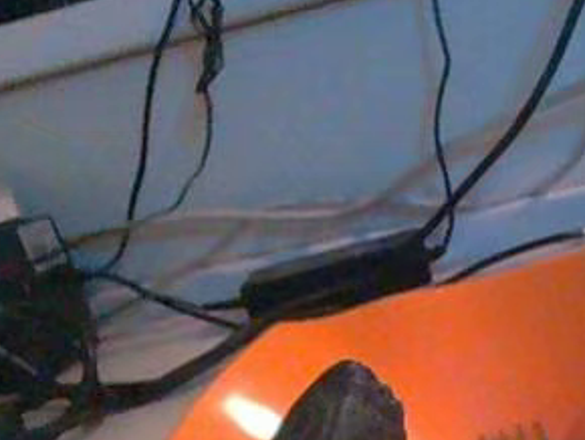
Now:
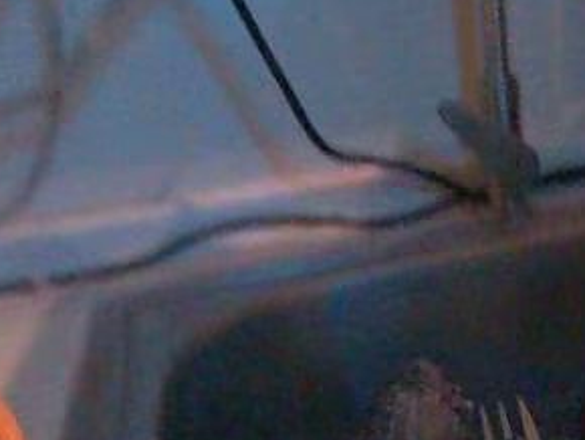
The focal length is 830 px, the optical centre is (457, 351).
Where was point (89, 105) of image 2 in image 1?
out of view
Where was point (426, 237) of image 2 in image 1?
out of view
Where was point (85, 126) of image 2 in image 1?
out of view
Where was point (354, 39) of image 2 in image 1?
out of view
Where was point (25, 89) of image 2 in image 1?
out of view
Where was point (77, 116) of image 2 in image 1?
out of view
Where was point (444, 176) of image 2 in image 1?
out of view
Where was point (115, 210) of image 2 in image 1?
out of view
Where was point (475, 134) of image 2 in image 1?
out of view
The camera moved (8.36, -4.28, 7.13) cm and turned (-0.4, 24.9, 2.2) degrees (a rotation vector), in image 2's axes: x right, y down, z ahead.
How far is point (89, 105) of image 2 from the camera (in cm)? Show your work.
Same point in image 1: out of view, so can't triangulate
Depth by eye ≈ 48.8 cm
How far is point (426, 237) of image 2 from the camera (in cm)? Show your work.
Same point in image 1: out of view, so can't triangulate
Depth by eye ≈ 52.3 cm
